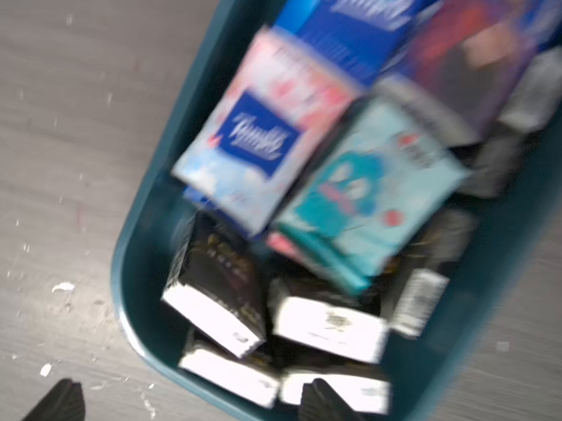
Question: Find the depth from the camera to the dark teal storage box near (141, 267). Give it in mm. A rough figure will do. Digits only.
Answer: 158

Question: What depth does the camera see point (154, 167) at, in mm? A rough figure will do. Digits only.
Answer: 142

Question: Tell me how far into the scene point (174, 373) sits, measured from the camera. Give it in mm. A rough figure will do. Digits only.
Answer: 153

